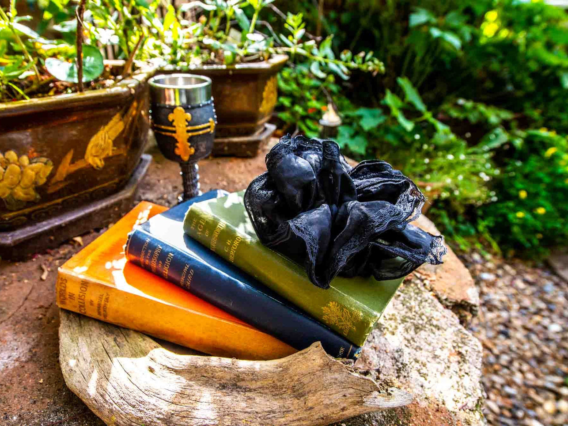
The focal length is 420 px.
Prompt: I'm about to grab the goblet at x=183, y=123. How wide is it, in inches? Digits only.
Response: 2.8

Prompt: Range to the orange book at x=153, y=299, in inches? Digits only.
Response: 13.3

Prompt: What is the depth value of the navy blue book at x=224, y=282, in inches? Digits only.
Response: 13.2

